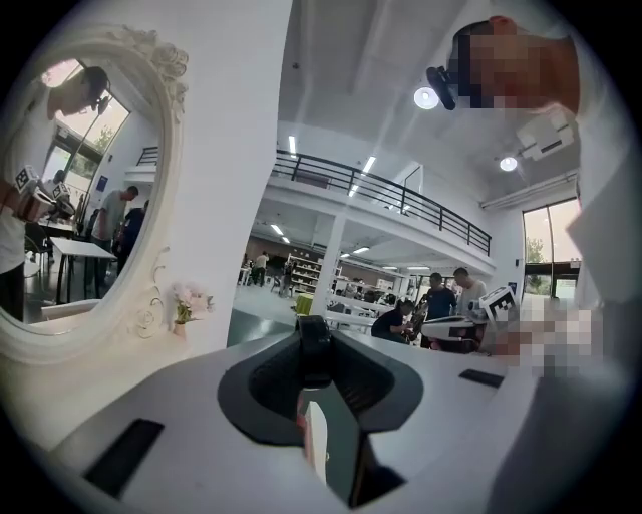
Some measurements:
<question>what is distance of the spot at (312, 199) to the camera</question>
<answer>About 282.2 cm from the camera.</answer>
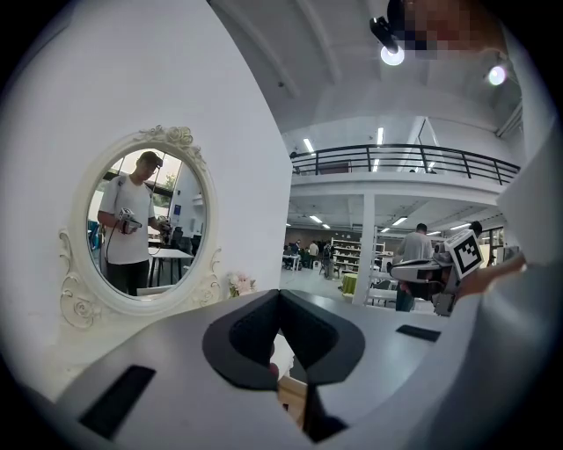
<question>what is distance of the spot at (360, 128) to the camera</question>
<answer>About 321.4 cm from the camera.</answer>
